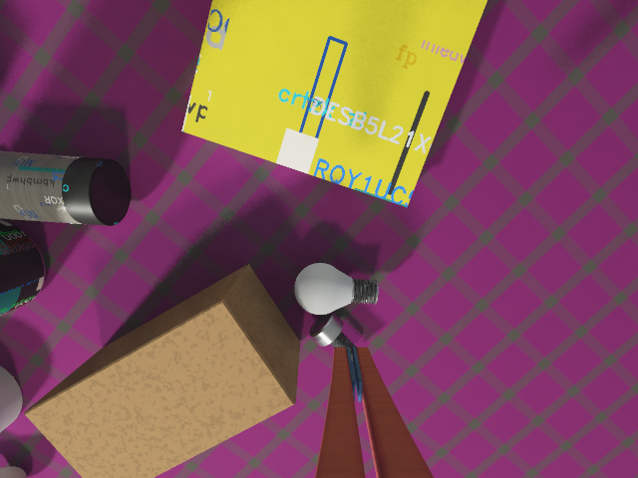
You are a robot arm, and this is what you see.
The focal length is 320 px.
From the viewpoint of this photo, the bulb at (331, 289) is 6.3 inches away.
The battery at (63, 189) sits 5.5 inches from the camera.
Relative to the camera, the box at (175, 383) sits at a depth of 5.4 inches.
